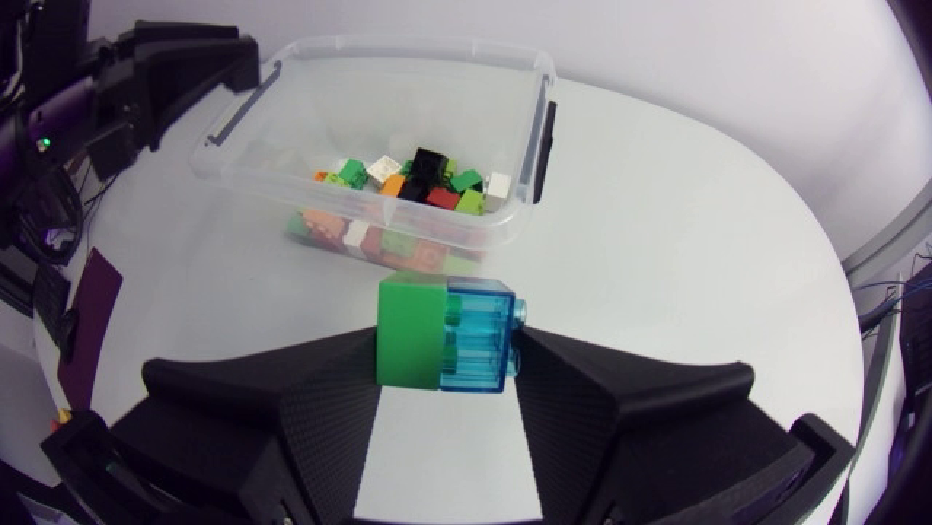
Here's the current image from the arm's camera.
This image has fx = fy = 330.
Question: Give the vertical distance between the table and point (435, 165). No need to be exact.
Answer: 2 inches

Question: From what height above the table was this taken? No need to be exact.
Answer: 13 inches

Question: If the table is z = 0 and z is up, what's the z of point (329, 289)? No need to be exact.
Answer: 0 inches

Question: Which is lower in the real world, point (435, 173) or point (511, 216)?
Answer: point (435, 173)

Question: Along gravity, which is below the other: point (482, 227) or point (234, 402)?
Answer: point (482, 227)

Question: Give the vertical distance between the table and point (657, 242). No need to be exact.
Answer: 0 inches

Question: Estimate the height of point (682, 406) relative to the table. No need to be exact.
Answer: 10 inches

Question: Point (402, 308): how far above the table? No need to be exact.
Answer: 8 inches

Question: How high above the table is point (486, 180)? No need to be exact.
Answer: 1 inch

